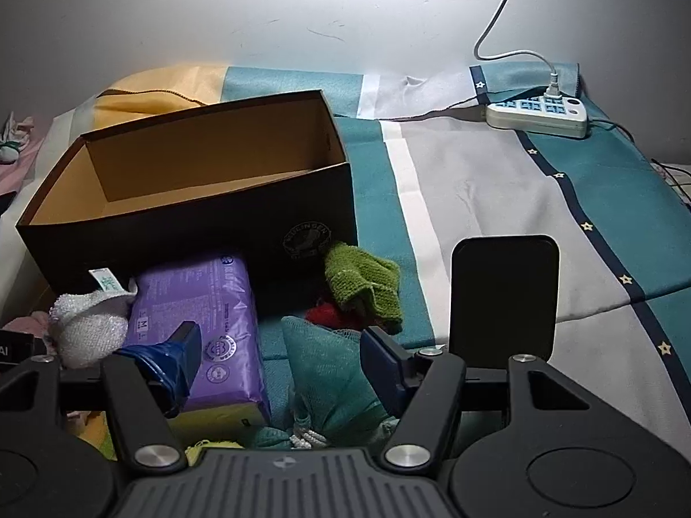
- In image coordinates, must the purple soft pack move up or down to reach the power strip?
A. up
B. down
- A. up
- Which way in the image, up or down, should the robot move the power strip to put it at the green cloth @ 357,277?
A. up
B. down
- B. down
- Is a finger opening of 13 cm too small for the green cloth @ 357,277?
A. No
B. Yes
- A. No
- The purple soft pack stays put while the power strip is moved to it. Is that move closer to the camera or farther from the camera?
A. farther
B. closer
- B. closer
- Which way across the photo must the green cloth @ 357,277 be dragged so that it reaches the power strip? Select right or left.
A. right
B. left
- A. right
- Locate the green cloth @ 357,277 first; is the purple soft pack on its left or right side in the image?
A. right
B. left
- B. left
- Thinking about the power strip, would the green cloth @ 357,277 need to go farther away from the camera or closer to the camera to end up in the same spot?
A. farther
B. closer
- A. farther
